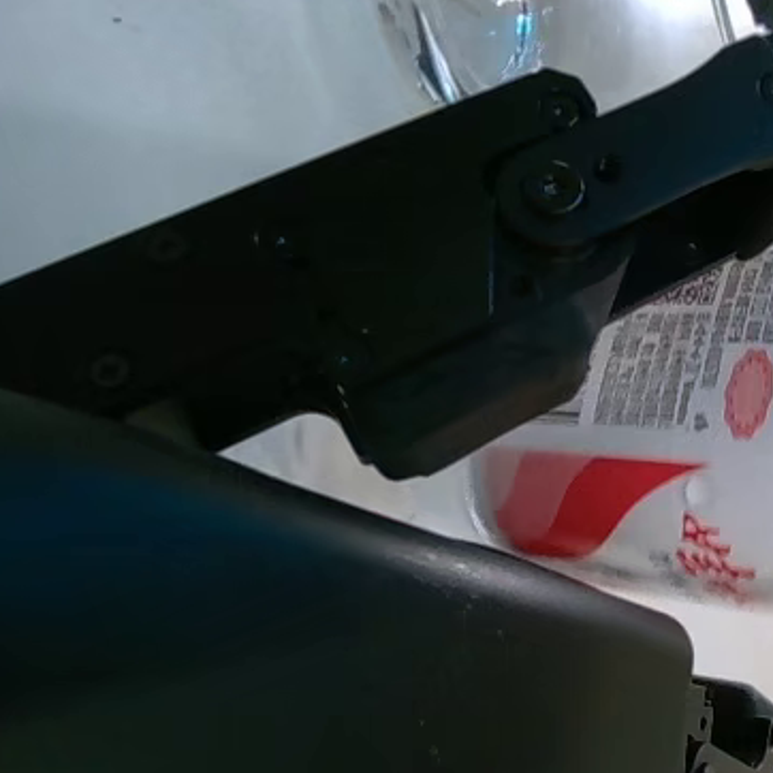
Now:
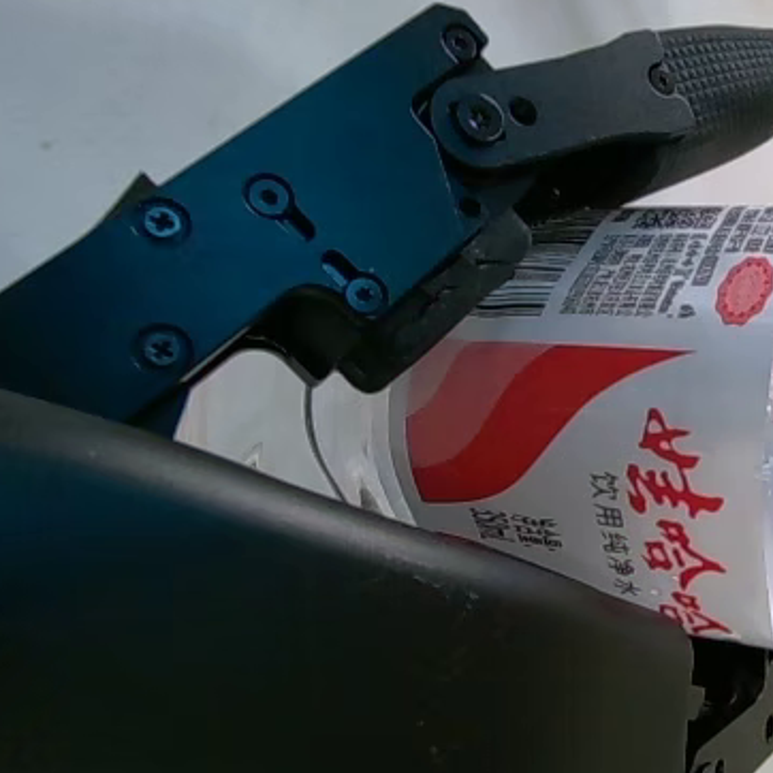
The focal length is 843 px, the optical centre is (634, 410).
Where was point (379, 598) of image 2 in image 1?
on the gripper
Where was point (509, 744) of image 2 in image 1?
on the gripper
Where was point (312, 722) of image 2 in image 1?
on the gripper
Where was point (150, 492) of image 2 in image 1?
on the gripper
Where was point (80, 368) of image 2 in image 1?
on the gripper
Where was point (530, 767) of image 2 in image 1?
on the gripper
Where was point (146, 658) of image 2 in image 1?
on the gripper
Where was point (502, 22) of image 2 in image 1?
hidden
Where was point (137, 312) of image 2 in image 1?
on the gripper
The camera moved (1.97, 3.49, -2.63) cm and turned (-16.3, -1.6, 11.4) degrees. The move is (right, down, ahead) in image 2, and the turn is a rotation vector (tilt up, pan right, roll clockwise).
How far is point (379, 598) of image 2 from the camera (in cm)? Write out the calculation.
Same point in image 1: it moves with the camera, so can't triangulate
Depth ≈ 6.1 cm
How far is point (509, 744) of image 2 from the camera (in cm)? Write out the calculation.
Same point in image 1: it moves with the camera, so can't triangulate
Depth ≈ 6.8 cm
